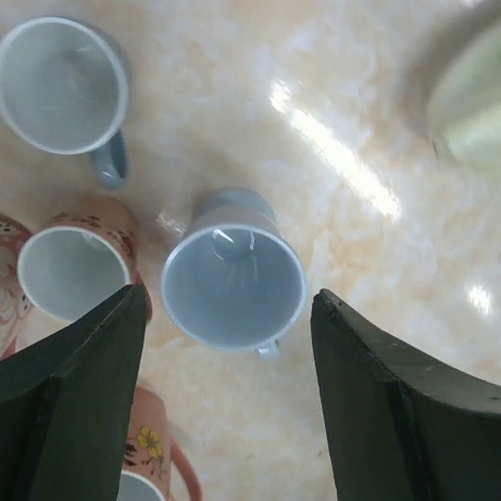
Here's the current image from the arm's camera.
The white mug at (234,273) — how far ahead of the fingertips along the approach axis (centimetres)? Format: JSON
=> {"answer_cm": 11.8}
